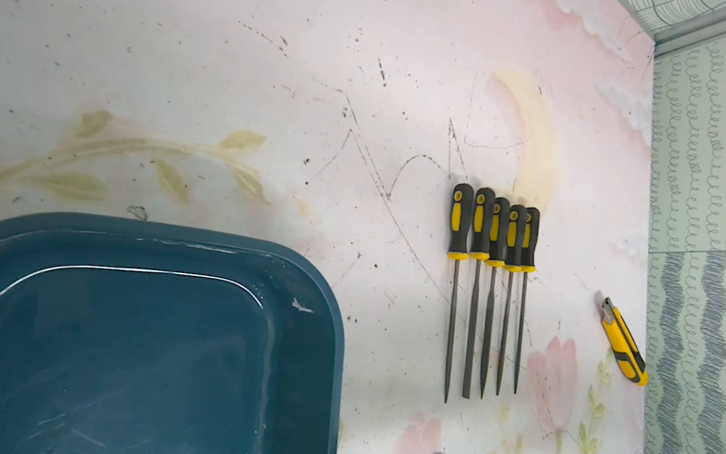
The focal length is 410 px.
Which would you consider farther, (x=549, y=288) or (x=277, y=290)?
(x=549, y=288)

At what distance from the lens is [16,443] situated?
189 millimetres

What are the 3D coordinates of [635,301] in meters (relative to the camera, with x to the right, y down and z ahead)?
(0.401, 0.103, 0.568)

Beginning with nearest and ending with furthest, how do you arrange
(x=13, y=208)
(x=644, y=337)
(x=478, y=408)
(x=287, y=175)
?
(x=13, y=208), (x=287, y=175), (x=478, y=408), (x=644, y=337)

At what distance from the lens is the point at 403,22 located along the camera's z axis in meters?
0.344

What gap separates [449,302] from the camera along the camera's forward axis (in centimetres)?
35.5

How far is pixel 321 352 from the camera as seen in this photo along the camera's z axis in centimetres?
22.0

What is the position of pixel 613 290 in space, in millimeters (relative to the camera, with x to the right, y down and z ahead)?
(341, 82, 530)

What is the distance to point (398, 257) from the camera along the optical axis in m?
0.325

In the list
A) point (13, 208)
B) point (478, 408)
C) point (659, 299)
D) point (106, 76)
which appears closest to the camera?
point (13, 208)

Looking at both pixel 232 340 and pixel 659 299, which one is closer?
pixel 232 340

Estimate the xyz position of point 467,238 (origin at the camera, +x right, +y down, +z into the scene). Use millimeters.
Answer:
(92, 10, 351)

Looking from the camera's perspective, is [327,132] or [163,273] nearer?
[163,273]

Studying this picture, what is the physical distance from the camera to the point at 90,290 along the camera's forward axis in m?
0.209

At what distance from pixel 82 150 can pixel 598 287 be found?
0.544 metres

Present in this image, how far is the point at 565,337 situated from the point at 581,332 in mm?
37

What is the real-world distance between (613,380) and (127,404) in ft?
1.830

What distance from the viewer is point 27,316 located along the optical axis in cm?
19.5

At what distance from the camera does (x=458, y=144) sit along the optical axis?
0.374m

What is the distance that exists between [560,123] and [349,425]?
15.55 inches

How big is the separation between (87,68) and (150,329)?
0.128 meters

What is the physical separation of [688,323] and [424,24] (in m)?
0.610

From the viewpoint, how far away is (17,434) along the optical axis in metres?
0.189
